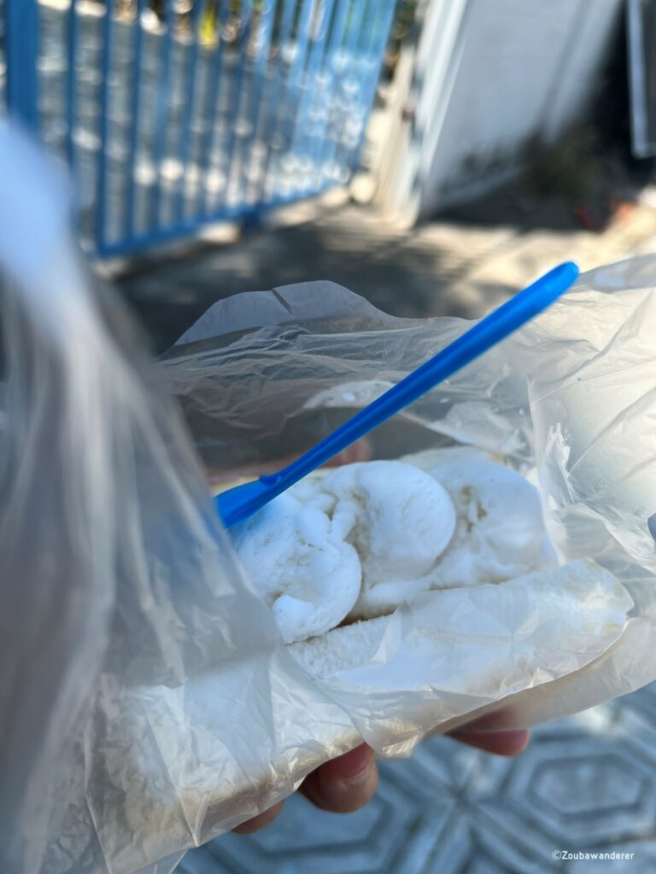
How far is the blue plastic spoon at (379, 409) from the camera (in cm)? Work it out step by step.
Edges: (218, 517), (578, 274)
Physical span across the line of sight ≈ 9.6 cm
Span in pixels = sqrt((578 - 218)^2 + (517 - 274)^2) = 434 px
Focal length ≈ 690 px
Distance from the camera = focal length * physical span / span in pixels = 690 * 9.6 / 434 = 15.3 cm
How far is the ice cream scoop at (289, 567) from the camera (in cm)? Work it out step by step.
Edges: (269, 503), (337, 626)
Physical span across the line of sight ≈ 3.9 cm
Span in pixels = sqrt((337 - 269)^2 + (626 - 503)^2) = 141 px
Distance from the camera = focal length * physical span / span in pixels = 690 * 3.9 / 141 = 19.1 cm
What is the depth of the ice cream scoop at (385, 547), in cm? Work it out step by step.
Edges: (386, 461), (386, 613)
Physical span across the line of sight ≈ 4.6 cm
Span in pixels = 613 - 461 = 152 px
Distance from the camera = focal length * physical span / span in pixels = 690 * 4.6 / 152 = 20.9 cm
